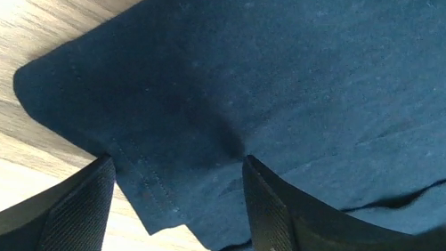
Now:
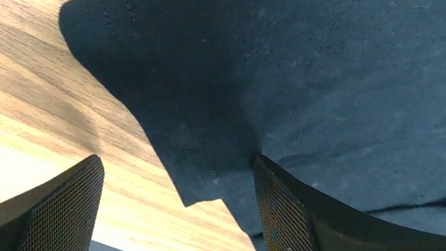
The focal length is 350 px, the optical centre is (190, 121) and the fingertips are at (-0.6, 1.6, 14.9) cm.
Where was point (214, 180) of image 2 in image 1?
[174, 209]
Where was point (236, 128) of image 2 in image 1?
[188, 160]
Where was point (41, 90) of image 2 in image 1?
[0, 142]
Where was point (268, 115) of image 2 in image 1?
[214, 147]
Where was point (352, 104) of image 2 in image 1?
[286, 130]
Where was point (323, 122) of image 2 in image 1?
[264, 147]
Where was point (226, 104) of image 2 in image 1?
[176, 141]
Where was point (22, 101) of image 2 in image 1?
out of view
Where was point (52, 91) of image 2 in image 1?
[11, 141]
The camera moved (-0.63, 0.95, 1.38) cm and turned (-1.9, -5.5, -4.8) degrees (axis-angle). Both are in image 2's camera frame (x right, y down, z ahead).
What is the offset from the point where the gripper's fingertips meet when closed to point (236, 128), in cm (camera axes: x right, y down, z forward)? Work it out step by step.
In image 1: (188, 160)
Lens distortion: small
Without the rotation = (188, 160) rotated by (1.9, 5.5, 4.8) degrees = (219, 150)
Parallax in y = 150 − 128 = 22 px
Pixels from centre = 150 − 121 = 29 px
Depth = (focal length × move down − pixels from centre × move ahead) ÷ parallax = (350 × 0.95 − 29 × 1.38) ÷ 22 = (332.5 − 40.02) ÷ 22 = 292.48 ÷ 22 = 13.3 cm
Right of the camera = (x − centre x) × depth ÷ focal length = (236 − 190) × 13.3 ÷ 350 = 1.7 cm
Down from the camera = (y − centre y) × depth ÷ focal length = (128 − 121) × 13.3 ÷ 350 = 0.3 cm
From the fingertips = (right, down, depth) − fingertips = (1.7, 0.3, 13.3) − (-0.6, 1.6, 14.9) = (2.3, -1.3, -1.6) cm
Between the fingers? no
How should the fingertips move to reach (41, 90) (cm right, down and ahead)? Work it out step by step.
In image 1: (0, 142)
Lens distortion: small
Without the rotation = (0, 142) rotated by (1.9, 5.5, 4.8) degrees = (41, 116)
Parallax in y = 116 − 90 = 26 px
Pixels from centre = 116 − 121 = -5 px
Depth = (focal length × move down − pixels from centre × move ahead) ÷ parallax = (350 × 0.95 − (-5) × 1.38) ÷ 26 = (332.5 − (-6.9)) ÷ 26 = 339.4 ÷ 26 = 13.1 cm
Right of the camera = (x − centre x) × depth ÷ focal length = (41 − 190) × 13.1 ÷ 350 = -5.6 cm
Down from the camera = (y − centre y) × depth ÷ focal length = (90 − 121) × 13.1 ÷ 350 = -1.2 cm
From the fingertips = (right, down, depth) − fingertips = (-5.6, -1.2, 13.1) − (-0.6, 1.6, 14.9) = (-5.0, -2.8, -1.8) cm
Between the fingers? no
